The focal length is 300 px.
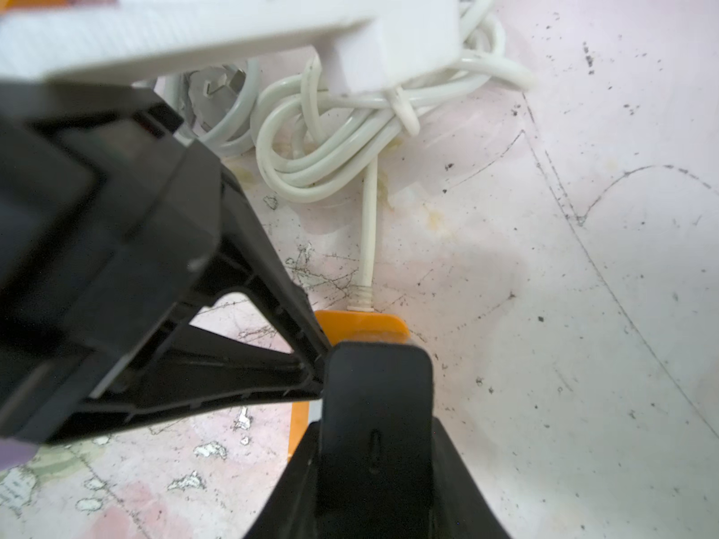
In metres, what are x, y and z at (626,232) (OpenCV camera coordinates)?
(0.135, -0.017, 0.148)

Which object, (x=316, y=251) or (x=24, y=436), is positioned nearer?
(x=24, y=436)

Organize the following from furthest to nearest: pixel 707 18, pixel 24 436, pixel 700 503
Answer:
pixel 707 18
pixel 700 503
pixel 24 436

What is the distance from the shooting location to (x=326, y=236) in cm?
17.1

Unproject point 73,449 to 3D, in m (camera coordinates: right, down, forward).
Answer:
(-0.160, 0.094, 0.176)

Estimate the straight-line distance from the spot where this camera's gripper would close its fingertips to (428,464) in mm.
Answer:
24

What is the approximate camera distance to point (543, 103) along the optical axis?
16.3cm

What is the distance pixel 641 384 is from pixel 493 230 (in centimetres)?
9.4

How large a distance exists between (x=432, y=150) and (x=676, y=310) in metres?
0.140

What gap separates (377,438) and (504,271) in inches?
4.38

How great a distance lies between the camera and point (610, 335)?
0.468 ft

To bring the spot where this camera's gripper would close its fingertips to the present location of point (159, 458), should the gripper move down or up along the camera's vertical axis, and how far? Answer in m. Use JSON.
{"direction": "down", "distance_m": 0.046}

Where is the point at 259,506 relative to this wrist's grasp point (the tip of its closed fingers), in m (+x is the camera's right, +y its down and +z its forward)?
(-0.054, 0.062, 0.060)

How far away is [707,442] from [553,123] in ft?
0.515

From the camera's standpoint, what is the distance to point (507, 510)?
139mm

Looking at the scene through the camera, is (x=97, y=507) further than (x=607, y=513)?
Yes

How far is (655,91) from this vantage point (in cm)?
15.5

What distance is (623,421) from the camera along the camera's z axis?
0.449 ft

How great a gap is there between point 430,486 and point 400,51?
98 millimetres

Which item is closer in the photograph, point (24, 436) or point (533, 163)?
point (24, 436)

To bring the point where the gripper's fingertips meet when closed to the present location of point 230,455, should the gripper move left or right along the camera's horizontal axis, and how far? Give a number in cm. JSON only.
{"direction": "left", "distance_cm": 7.1}

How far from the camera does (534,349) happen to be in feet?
0.483

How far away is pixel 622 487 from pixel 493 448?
2.20 inches

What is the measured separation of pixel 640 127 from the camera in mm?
154

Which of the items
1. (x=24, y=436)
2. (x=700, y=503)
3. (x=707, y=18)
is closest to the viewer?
(x=24, y=436)

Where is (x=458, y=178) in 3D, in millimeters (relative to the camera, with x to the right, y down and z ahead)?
(55, -47, 165)

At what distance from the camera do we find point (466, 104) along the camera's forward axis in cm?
17.0
